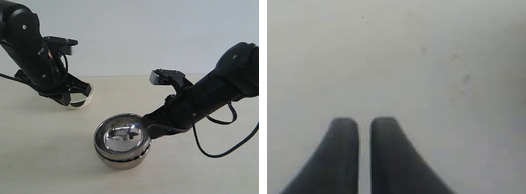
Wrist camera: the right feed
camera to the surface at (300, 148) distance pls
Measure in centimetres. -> 26.7 cm.
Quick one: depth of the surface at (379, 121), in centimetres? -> 26.4 cm.
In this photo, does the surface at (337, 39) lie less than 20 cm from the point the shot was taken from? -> Nope.
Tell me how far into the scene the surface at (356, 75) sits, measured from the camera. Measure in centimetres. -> 26.6 cm.
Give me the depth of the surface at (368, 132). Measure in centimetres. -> 26.7 cm.
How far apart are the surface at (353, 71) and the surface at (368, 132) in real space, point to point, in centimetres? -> 3.3 cm.
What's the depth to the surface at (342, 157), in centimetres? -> 10.0 cm.
